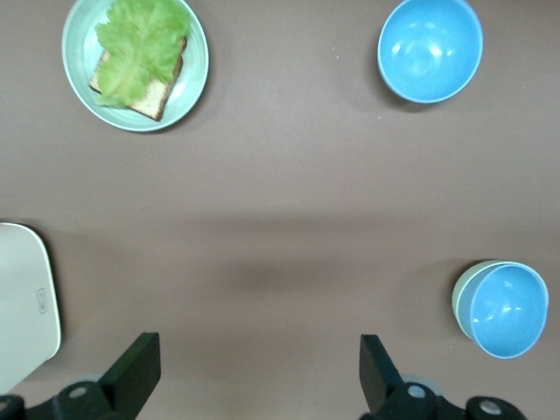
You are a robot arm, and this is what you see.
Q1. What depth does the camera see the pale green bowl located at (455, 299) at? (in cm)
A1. 52.1 centimetres

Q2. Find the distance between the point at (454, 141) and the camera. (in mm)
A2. 509 millimetres

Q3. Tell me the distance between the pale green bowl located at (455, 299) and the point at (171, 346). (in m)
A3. 0.465 metres

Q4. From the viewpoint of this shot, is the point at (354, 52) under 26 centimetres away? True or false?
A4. False

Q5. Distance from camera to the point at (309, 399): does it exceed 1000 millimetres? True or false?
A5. False

